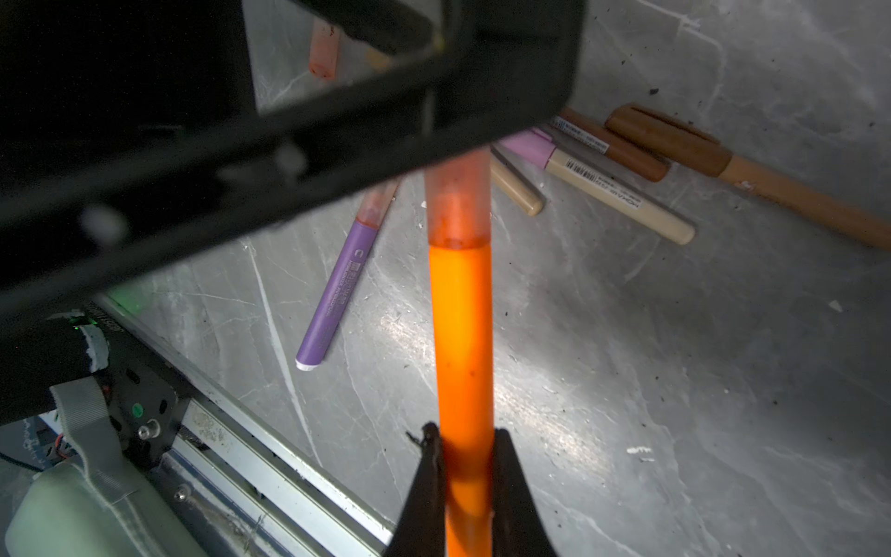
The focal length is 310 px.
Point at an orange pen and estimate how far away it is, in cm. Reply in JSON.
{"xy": [461, 337], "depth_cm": 7.4}
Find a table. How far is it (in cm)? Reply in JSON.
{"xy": [626, 385], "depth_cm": 16.9}
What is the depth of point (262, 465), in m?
0.22
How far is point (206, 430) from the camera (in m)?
0.23
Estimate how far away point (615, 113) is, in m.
0.16
